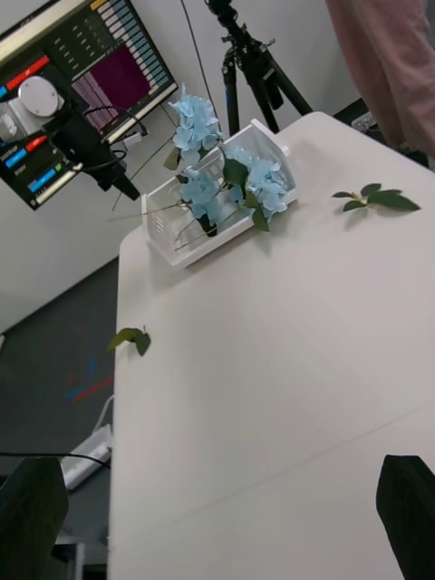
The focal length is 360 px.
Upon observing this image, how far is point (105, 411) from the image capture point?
1830 millimetres

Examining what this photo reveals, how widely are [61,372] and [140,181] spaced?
1.378 metres

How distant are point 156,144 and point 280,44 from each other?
0.982 m

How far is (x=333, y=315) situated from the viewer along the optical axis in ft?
1.818

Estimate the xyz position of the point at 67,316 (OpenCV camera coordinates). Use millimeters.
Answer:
(-1113, 195, 2721)

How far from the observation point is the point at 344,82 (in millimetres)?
2422

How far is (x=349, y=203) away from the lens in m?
0.660

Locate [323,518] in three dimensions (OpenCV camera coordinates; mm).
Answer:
(123, 254, 393)

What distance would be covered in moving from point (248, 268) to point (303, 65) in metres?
2.168

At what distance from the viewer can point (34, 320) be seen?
9.883ft

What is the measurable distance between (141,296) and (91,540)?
0.537m

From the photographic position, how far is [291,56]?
2242mm

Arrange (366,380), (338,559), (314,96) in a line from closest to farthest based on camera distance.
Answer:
(338,559) → (366,380) → (314,96)

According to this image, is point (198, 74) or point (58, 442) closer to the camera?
point (58, 442)

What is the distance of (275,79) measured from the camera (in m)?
1.155

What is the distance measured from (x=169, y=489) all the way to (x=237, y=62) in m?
1.196

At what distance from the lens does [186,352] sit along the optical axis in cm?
67.8

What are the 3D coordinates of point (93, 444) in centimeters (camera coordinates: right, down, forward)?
(-55.4, 71.3, 164.7)

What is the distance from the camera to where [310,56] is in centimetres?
226.8

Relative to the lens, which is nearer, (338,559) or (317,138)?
(338,559)

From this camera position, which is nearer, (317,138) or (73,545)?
(73,545)

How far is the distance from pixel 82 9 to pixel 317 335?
81.19 inches

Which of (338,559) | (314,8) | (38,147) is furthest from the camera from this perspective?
(314,8)
